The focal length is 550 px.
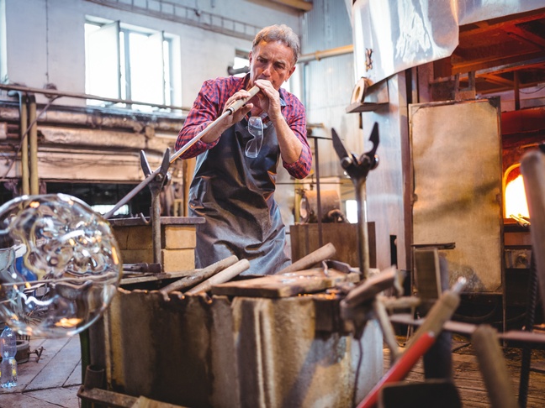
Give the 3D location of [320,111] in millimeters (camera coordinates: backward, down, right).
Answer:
(-15350, -2610, 1332)

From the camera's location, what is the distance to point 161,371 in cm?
218

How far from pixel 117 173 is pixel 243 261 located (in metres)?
9.68

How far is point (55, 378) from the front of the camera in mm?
5006

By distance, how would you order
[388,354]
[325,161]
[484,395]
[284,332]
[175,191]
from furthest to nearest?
[325,161]
[175,191]
[388,354]
[484,395]
[284,332]

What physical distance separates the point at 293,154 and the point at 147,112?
31.1 feet

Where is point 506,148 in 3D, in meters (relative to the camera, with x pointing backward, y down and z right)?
(-7.18, -0.73, 3.05)

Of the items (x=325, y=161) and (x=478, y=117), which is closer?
(x=478, y=117)

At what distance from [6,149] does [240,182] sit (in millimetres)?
8230

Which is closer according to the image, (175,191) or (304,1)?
(175,191)

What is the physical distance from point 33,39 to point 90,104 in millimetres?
1650

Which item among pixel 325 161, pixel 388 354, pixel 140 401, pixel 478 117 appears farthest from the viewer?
pixel 325 161

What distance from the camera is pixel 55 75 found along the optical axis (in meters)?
10.8

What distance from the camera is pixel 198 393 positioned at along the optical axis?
6.76 ft

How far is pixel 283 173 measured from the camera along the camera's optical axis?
15012mm

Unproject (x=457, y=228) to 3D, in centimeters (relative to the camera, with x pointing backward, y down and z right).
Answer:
(-587, 26, 198)

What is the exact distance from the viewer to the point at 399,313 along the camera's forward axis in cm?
181

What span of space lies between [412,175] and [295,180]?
8370mm

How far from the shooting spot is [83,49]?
37.0 feet

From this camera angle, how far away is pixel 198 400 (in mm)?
2066

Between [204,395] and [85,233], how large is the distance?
77 cm

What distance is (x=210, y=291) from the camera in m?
2.38

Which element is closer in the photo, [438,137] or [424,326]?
[424,326]
